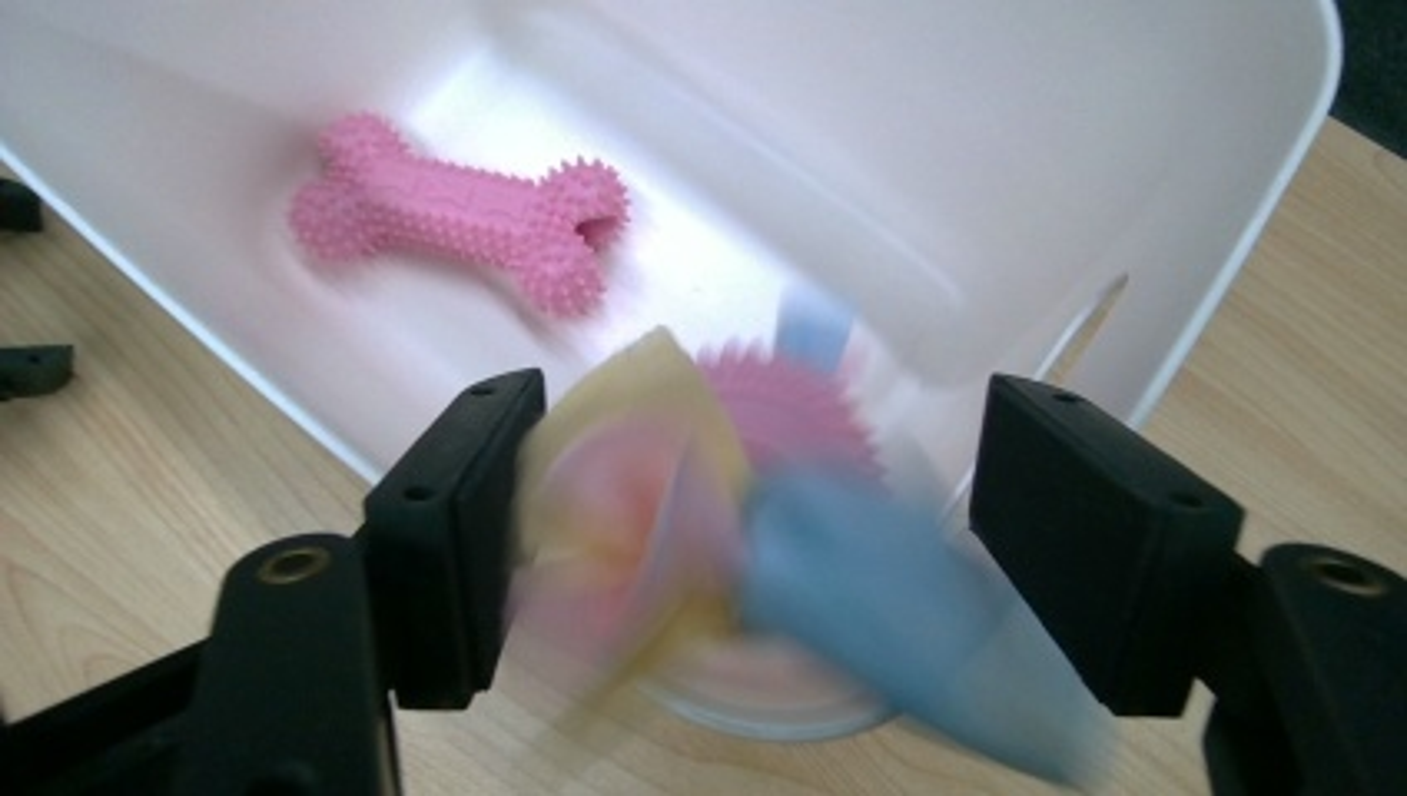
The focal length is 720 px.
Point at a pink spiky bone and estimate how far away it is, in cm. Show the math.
Pixel: (456, 213)
Edge pixels: (319, 175), (605, 248)
Apparent size = sqrt((605 - 319)^2 + (248 - 175)^2) = 295 px
True size: about 10.7 cm
Depth = focal length * true size / apparent size = 720 * 10.7 / 295 = 26.1 cm
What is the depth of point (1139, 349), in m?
0.125
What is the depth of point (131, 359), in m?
0.271
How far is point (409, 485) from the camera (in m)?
0.070
